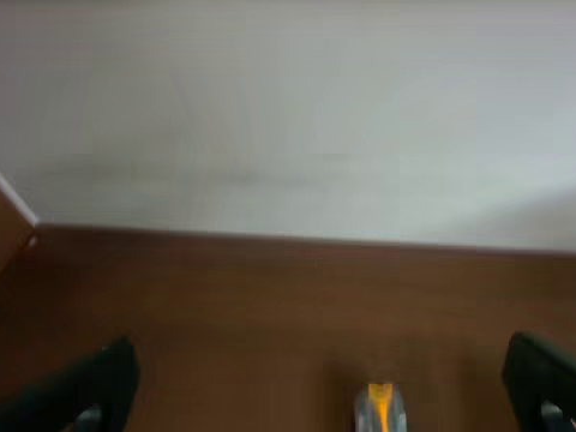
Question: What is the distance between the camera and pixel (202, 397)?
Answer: about 486 millimeters

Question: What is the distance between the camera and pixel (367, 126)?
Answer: about 459 millimeters

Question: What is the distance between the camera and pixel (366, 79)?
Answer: about 416 millimeters

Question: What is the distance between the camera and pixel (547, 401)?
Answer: about 74 millimeters

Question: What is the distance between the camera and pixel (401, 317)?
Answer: about 523 millimeters

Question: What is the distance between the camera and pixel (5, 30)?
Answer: about 454 millimeters

